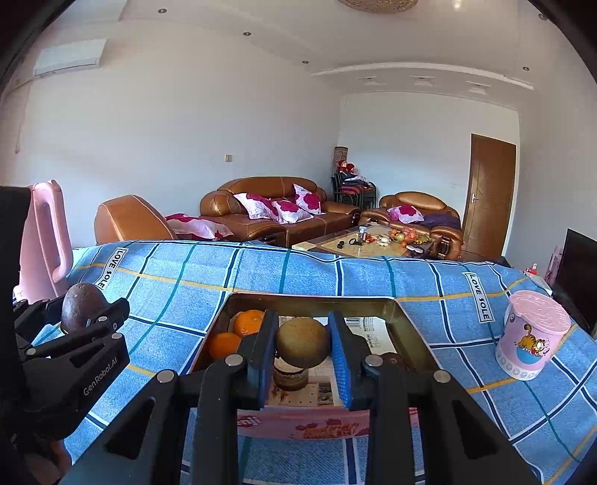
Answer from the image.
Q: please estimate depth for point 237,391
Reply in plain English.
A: 6.7cm, roughly.
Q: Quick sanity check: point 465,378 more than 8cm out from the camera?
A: yes
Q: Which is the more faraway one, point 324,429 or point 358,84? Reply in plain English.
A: Point 358,84 is the farther one.
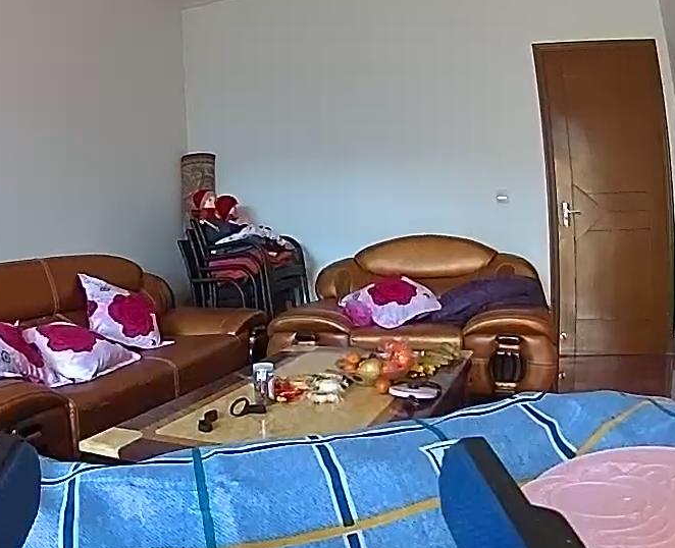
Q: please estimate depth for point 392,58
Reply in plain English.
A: 424.0cm, roughly.
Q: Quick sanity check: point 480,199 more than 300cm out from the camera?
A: yes
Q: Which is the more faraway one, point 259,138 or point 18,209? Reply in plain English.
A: Point 259,138 is the farther one.
